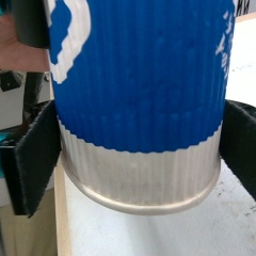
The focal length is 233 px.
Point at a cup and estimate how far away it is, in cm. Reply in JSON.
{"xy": [137, 96], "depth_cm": 7.0}
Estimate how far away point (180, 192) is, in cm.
8.7
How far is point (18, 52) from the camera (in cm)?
19.8
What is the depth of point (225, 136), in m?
0.10
